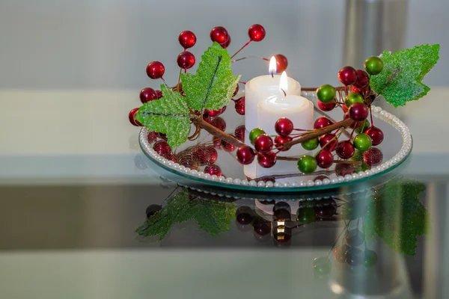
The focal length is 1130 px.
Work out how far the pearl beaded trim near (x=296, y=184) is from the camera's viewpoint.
36.5 inches.
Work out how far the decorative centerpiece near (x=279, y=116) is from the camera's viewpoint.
38.3 inches.
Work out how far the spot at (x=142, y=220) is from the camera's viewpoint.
36.4 inches.
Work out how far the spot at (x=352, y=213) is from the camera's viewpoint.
36.3 inches.
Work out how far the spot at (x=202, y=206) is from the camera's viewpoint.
36.8 inches.
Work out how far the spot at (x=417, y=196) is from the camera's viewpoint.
37.8 inches.
